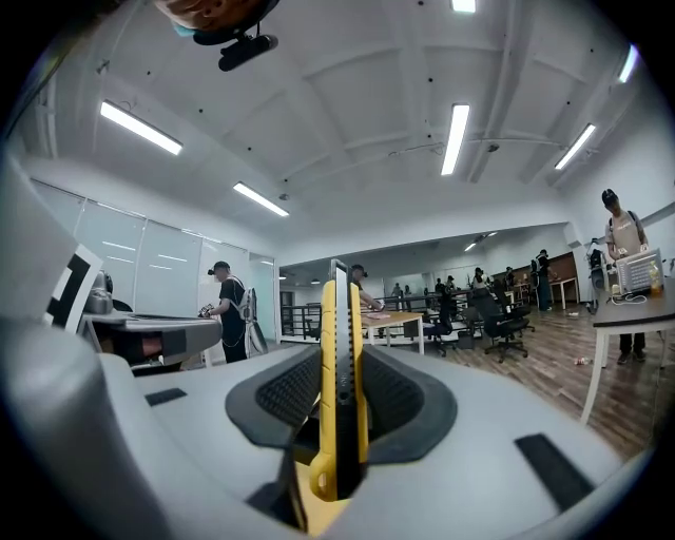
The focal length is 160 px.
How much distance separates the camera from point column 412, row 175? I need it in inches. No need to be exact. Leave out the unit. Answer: 134
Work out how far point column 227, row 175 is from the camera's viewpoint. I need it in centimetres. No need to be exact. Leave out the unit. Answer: 269
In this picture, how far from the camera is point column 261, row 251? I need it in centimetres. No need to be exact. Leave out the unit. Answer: 409
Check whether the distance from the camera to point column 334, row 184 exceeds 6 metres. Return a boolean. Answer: False
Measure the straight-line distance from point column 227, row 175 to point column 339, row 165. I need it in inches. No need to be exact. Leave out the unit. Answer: 95
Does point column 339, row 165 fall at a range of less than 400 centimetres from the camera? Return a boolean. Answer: True
